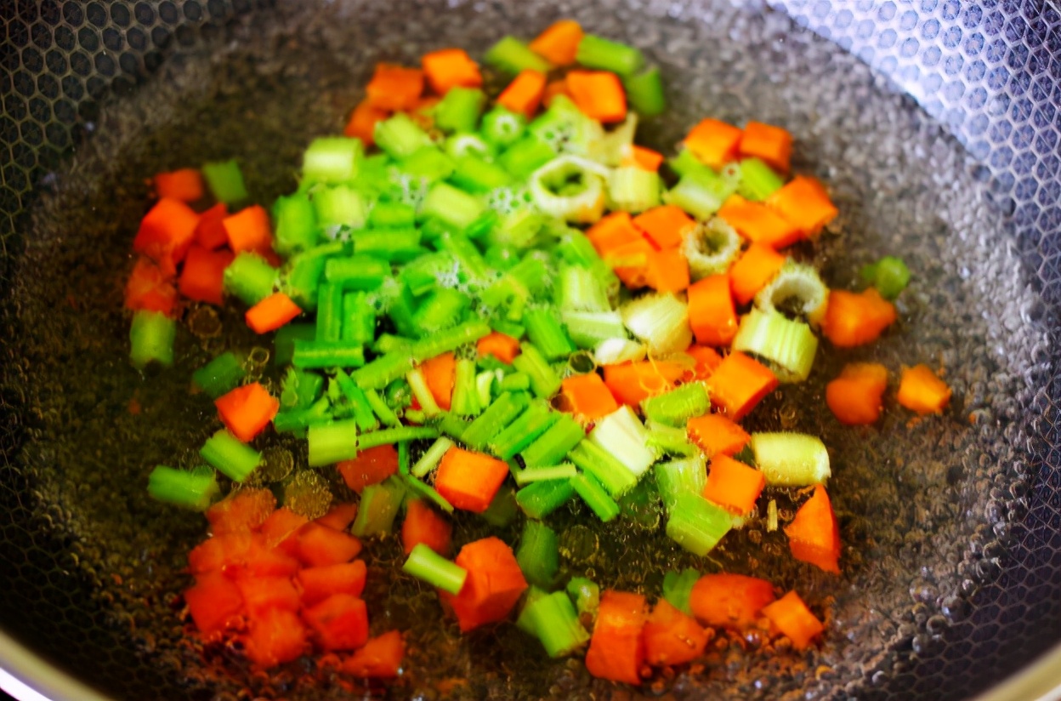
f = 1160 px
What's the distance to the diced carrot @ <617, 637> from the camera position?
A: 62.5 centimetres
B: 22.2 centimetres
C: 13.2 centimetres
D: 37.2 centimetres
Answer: B
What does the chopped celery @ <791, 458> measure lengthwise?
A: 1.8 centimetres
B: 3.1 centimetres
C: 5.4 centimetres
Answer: A
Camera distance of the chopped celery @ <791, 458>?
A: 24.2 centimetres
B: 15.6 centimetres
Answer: A
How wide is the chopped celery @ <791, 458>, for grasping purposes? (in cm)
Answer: 1.1 centimetres
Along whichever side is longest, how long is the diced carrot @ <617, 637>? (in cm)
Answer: 1.7 centimetres
